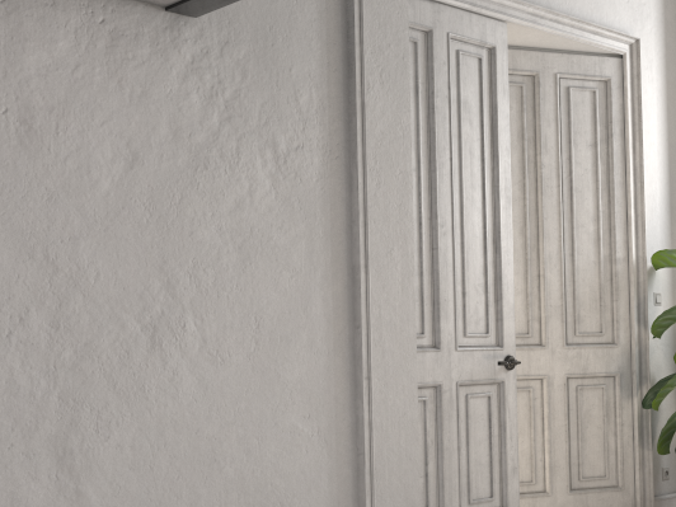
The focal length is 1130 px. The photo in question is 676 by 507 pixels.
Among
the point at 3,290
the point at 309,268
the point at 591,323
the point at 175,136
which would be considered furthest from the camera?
the point at 591,323

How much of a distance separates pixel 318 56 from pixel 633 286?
2650 mm

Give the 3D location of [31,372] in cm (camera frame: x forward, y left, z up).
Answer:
(409, 111, -43)

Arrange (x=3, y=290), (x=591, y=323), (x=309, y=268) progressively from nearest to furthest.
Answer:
(x=3, y=290) < (x=309, y=268) < (x=591, y=323)

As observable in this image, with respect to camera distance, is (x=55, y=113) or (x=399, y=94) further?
(x=399, y=94)

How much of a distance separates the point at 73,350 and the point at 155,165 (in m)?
0.82

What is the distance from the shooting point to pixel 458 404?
563 centimetres

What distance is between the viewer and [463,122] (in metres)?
5.86

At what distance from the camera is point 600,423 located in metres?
6.60

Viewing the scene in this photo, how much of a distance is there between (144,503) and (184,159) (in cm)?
138

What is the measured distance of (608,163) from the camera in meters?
6.77

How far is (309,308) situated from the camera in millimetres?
5004

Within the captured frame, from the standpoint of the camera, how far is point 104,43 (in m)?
4.42

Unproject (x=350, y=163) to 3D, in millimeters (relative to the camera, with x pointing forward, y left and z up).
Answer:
(5241, -57, 414)

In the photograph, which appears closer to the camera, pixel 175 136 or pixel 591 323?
pixel 175 136

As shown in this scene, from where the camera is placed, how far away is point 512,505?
5.87 m

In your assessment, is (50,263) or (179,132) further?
(179,132)

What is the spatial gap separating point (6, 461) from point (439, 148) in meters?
2.70

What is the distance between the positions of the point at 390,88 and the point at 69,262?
194cm

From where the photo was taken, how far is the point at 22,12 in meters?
4.20

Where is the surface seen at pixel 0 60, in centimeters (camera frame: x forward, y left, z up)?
(413, 120, 69)

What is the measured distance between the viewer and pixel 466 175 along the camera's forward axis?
585cm

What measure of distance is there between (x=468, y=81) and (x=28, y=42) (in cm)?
249
